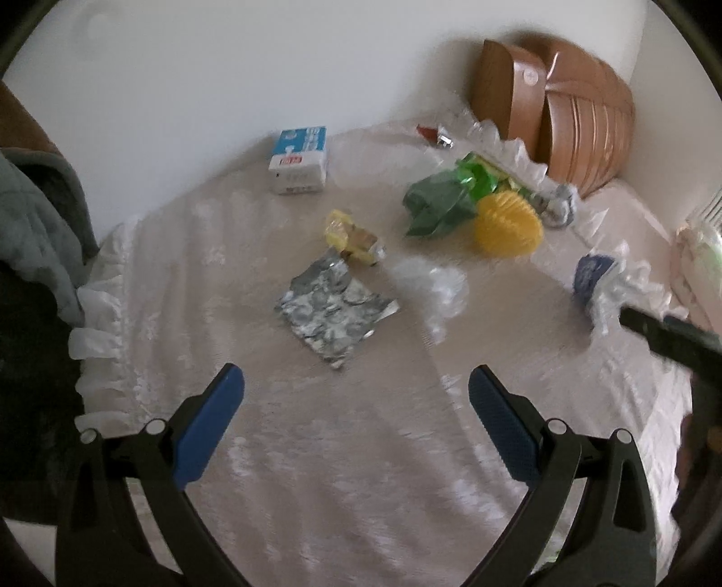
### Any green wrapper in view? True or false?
true

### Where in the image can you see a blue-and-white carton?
(x=299, y=160)

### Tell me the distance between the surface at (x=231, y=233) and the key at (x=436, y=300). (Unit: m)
I don't see the key anywhere in the frame.

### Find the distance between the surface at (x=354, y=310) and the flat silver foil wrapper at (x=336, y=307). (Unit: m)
They're about 0.015 m apart.

